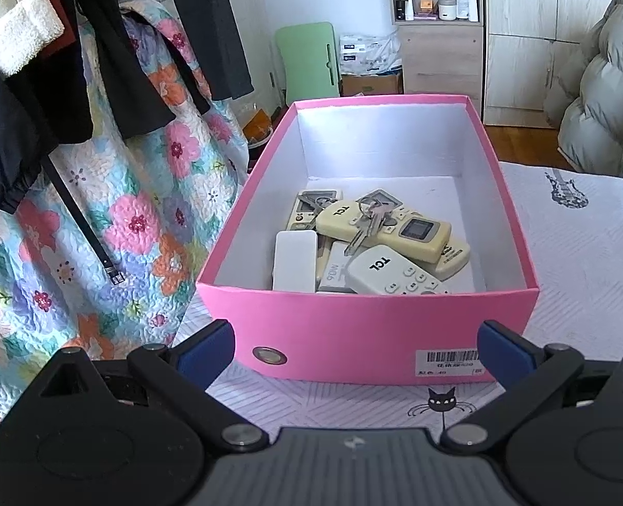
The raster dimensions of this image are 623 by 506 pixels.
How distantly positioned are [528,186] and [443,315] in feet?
1.018

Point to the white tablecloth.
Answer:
(620,251)

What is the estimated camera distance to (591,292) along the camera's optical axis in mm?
288

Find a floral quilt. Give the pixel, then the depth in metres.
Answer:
(90, 204), 0.753 metres

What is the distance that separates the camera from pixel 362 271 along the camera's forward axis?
300 mm

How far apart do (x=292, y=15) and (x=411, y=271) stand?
2374 millimetres

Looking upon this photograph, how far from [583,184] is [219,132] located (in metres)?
1.104

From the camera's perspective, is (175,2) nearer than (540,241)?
No

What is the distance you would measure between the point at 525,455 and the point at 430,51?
7.047 feet

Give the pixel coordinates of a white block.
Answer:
(294, 260)

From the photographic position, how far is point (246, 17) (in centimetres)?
195.5

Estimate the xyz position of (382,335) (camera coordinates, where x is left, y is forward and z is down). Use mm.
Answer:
(-42, 222, 49)

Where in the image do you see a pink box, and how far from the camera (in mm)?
(368,336), 225 mm

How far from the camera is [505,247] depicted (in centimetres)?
24.8

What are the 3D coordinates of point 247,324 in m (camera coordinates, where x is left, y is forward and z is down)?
(0.041, 0.242, 0.046)

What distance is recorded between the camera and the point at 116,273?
84.9 cm

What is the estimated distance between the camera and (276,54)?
234.7 cm

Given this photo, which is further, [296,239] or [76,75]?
[76,75]

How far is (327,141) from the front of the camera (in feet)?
1.481

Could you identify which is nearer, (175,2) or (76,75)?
(76,75)

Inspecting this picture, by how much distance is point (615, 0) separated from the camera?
70.9 cm
